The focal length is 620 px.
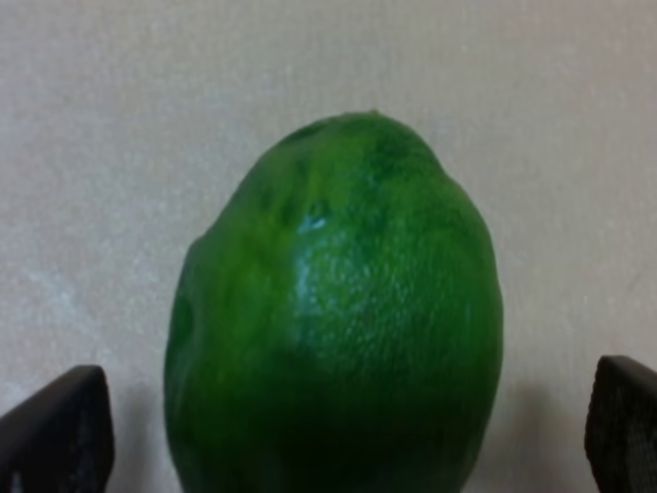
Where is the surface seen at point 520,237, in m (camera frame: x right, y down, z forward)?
(0.046, -0.003, 0.148)

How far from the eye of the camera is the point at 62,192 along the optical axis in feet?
0.480

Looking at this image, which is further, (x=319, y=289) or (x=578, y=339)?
(x=578, y=339)

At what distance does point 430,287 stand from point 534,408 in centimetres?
7.7

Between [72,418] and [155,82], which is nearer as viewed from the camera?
[72,418]

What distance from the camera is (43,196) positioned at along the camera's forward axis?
5.77 inches

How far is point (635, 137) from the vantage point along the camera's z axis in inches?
5.67

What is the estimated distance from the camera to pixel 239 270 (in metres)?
0.096

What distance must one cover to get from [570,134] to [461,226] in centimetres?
6.0

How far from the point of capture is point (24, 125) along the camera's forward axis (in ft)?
0.472

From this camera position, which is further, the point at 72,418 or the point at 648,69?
the point at 648,69

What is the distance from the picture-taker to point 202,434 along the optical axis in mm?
99

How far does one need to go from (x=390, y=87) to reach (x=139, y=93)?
5.8 cm

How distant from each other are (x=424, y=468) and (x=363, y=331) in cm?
2.6

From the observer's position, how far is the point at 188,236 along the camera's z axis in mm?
148

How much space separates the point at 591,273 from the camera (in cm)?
14.9

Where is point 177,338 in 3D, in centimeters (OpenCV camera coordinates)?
(-2.6, 1.5, 10.9)

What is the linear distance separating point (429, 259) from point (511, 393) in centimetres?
7.4

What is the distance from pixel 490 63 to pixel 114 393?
0.391ft

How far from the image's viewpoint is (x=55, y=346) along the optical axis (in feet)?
0.500

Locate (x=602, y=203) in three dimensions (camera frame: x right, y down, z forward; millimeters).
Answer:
(65, -11, 146)
